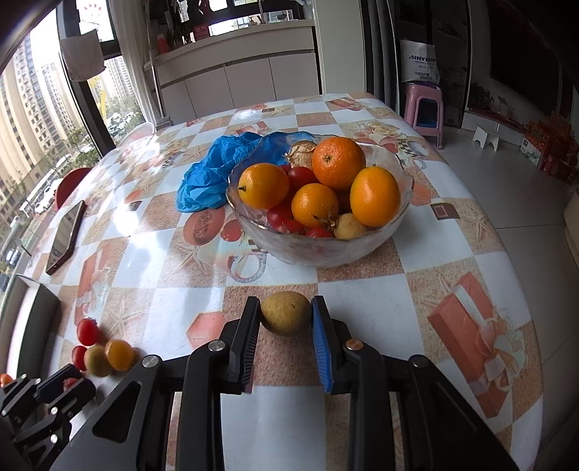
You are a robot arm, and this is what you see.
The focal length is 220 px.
> Determine whether the surface at <184, 258> is located at a distance greater than 3 inches from the camera. Reply YES or NO.
YES
> Does the surface at <102, 243> appear closer to the camera than the surface at <451, 243> in this picture? Reply YES or NO.
NO
> What distance separates the surface at <259, 258> from the camera? (in inches)
6.5 inches
> Is the surface at <240, 344> set back farther from the camera than the surface at <274, 94>? Reply YES or NO.
NO
